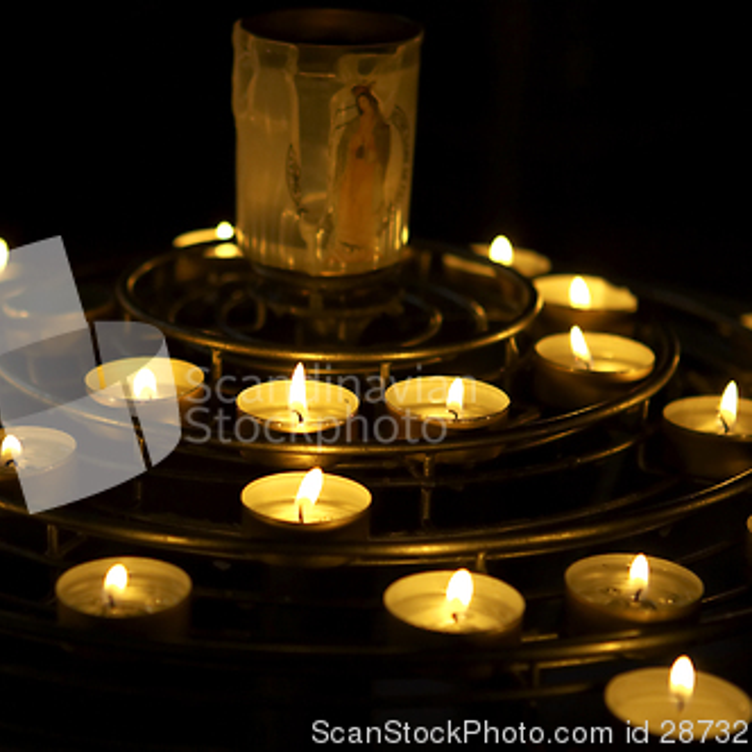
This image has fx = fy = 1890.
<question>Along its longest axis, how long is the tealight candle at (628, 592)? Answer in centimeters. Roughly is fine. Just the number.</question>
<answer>4</answer>
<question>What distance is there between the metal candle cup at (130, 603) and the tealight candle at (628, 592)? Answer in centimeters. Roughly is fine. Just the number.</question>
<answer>14</answer>
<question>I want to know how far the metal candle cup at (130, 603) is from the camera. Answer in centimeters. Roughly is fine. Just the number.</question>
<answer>54</answer>
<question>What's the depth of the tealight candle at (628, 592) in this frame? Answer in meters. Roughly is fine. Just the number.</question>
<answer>0.55</answer>
